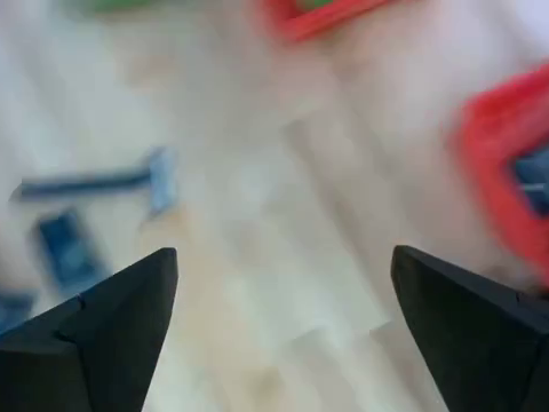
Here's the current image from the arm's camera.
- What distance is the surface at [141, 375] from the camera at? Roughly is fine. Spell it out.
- three inches
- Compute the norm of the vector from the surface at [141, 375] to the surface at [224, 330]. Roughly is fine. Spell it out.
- seven inches
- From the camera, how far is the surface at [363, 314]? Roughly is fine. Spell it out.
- ten inches
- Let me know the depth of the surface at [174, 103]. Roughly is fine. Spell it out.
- ten inches
